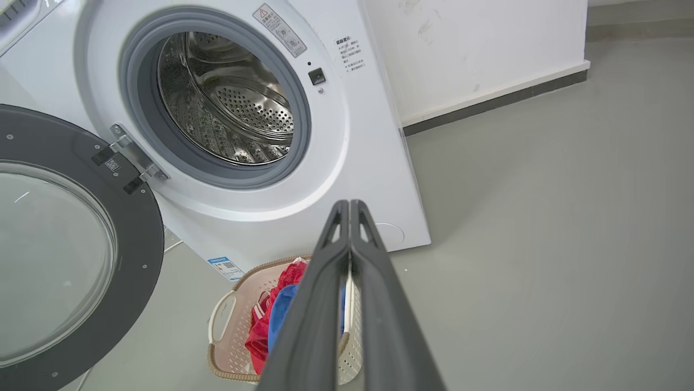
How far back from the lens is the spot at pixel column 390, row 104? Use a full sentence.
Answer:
Looking through the camera, the spot at pixel column 390, row 104 is about 17.2 inches away.
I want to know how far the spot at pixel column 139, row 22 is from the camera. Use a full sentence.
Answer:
The picture puts the spot at pixel column 139, row 22 at a depth of 15.6 inches.
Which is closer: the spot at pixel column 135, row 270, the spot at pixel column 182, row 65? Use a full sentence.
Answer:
Checking the spot at pixel column 135, row 270 against the spot at pixel column 182, row 65, the one with less depth is the spot at pixel column 135, row 270.
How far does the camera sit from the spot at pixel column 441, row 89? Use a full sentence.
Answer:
Along the camera's viewing axis, the spot at pixel column 441, row 89 is 39.0 inches out.
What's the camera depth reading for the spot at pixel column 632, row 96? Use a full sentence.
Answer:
Relative to the camera, the spot at pixel column 632, row 96 sits at a depth of 31.3 inches.
